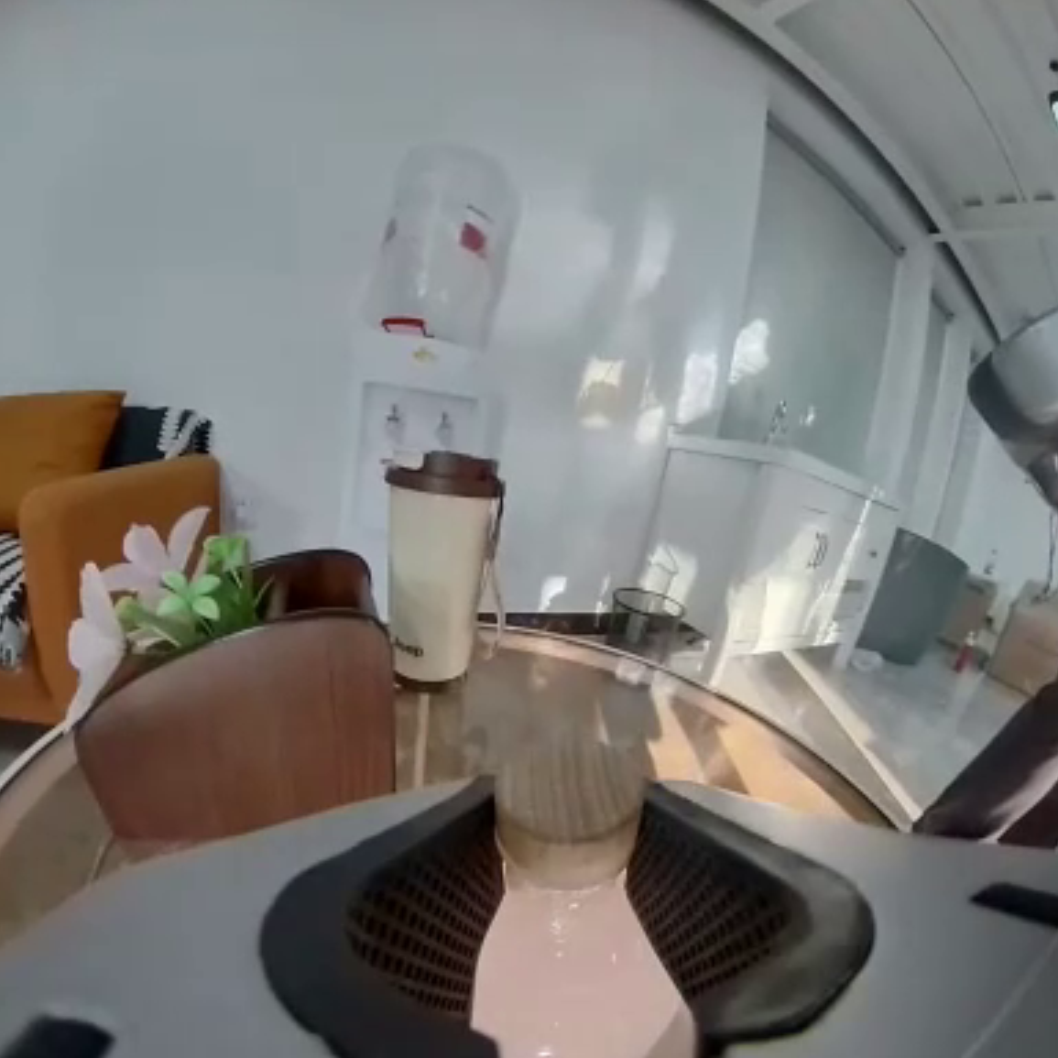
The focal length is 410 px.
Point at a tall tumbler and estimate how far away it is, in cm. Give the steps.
Location: (446, 567)
Edge pixels: (388, 567), (487, 567)
Apparent span = 487 - 388 = 99 px
True span ≈ 7.5 cm
Depth = focal length * true span / apparent span = 410 * 7.5 / 99 = 31.1 cm
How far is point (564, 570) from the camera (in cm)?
145.8
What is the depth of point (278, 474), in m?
0.996
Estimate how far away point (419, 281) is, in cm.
77.7
